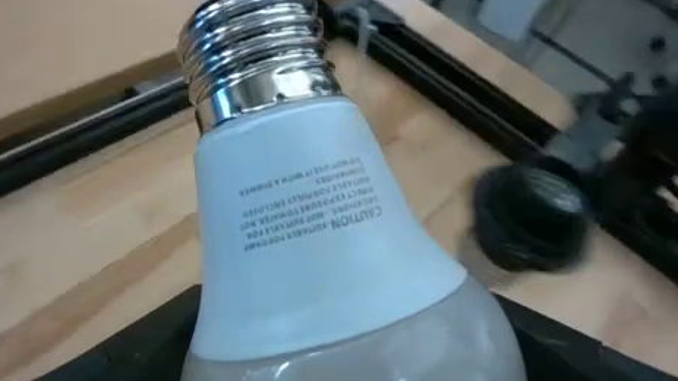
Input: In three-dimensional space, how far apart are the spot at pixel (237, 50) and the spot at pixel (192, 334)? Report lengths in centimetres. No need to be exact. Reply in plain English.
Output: The spot at pixel (237, 50) and the spot at pixel (192, 334) are 5 centimetres apart.
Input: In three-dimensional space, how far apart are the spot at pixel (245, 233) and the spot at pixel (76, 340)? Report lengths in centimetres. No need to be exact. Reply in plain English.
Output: The spot at pixel (245, 233) and the spot at pixel (76, 340) are 30 centimetres apart.
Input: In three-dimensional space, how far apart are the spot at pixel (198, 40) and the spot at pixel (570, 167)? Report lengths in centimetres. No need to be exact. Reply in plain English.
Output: The spot at pixel (198, 40) and the spot at pixel (570, 167) are 53 centimetres apart.
